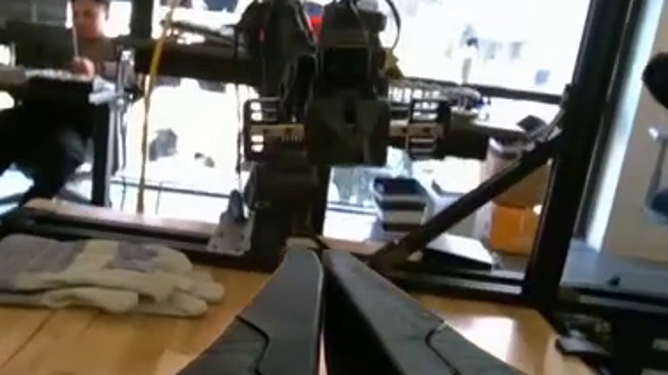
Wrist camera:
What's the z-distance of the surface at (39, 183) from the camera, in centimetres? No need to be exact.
Looks like 240 centimetres.

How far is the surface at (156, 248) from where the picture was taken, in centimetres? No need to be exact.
About 71 centimetres.

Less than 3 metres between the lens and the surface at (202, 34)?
yep

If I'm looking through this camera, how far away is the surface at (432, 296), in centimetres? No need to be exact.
The surface at (432, 296) sits about 79 centimetres away.

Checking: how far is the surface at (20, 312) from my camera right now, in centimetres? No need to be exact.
The surface at (20, 312) sits about 57 centimetres away.

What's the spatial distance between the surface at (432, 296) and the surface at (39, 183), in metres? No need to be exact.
roughly 2.17 metres

